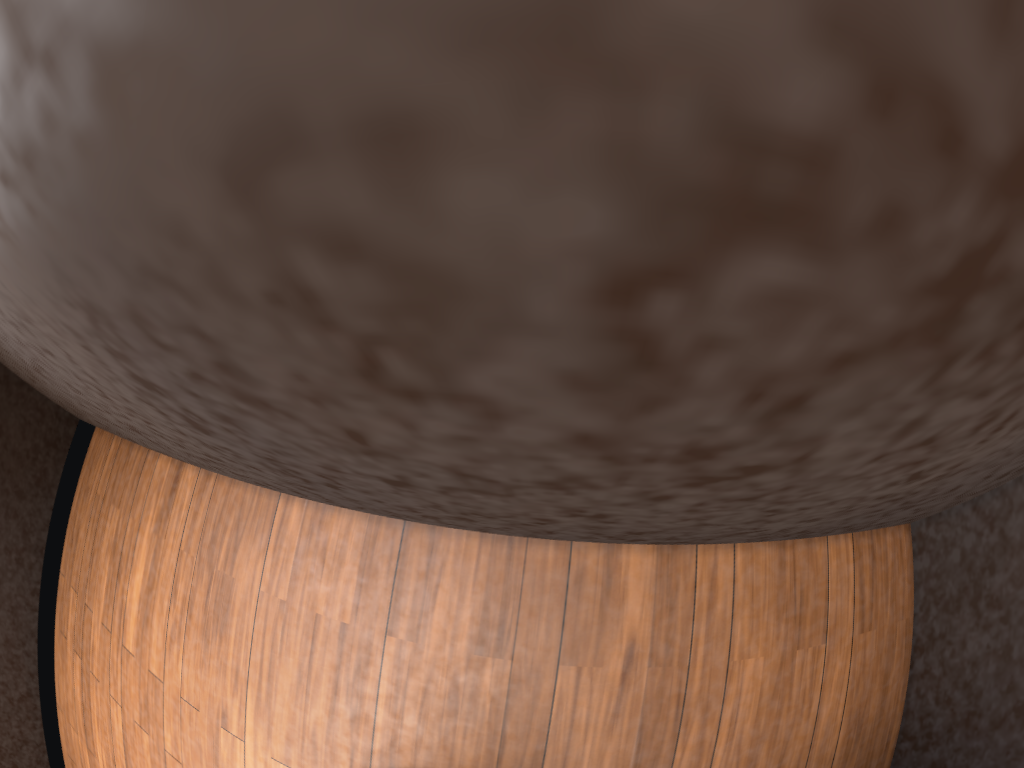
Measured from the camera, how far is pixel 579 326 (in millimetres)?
191

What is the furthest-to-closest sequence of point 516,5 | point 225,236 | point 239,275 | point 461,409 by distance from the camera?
point 461,409, point 239,275, point 225,236, point 516,5

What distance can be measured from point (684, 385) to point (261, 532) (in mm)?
1479

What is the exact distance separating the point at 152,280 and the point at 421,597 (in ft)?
3.607

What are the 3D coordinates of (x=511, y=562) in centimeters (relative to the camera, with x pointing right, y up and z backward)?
(-0.1, -52.3, -105.5)

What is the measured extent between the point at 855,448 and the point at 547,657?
97.4 cm

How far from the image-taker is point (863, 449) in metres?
0.287

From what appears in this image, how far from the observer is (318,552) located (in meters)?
1.102

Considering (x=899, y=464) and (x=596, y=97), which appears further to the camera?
(x=899, y=464)

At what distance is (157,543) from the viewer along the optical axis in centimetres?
111.9

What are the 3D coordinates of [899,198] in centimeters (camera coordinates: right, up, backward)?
(14.9, 7.1, -8.2)

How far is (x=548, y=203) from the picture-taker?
0.129m

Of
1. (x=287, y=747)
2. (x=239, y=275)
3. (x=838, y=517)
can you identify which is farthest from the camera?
(x=287, y=747)

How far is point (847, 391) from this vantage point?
0.663ft

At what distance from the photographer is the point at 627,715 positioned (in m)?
0.785

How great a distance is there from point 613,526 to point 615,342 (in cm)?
65.3

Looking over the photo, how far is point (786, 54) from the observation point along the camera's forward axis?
61 millimetres

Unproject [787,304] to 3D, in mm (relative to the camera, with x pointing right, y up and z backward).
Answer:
(131, 38, -149)

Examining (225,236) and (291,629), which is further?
(291,629)

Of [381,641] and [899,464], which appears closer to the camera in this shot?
[899,464]

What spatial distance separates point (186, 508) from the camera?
1.199 metres

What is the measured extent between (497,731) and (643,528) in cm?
76.3

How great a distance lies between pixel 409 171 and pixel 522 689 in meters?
1.200
